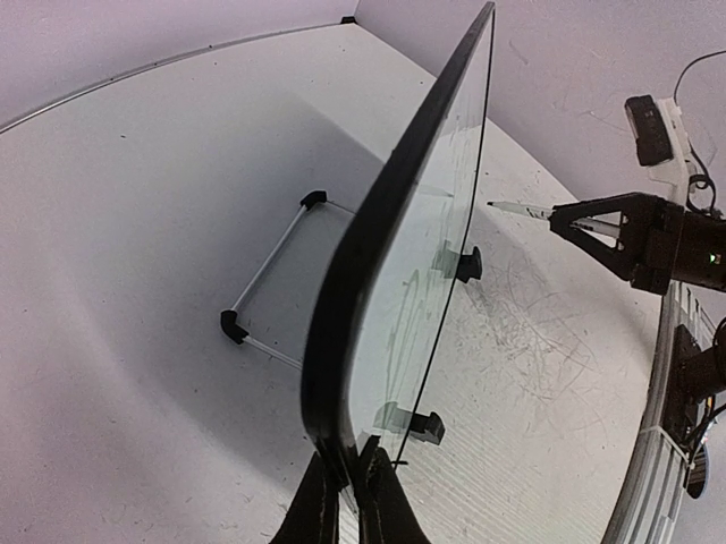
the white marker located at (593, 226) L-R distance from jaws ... 19.1 cm to the right
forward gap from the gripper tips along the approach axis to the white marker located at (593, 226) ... 19.3 cm
